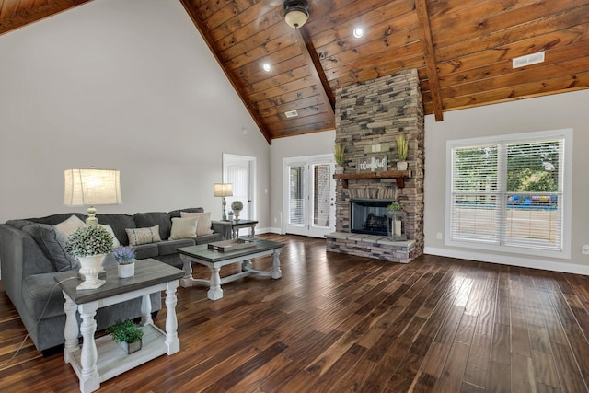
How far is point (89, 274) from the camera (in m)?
1.809
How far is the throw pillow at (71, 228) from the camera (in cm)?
334.0
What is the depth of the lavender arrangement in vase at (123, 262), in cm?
202.5
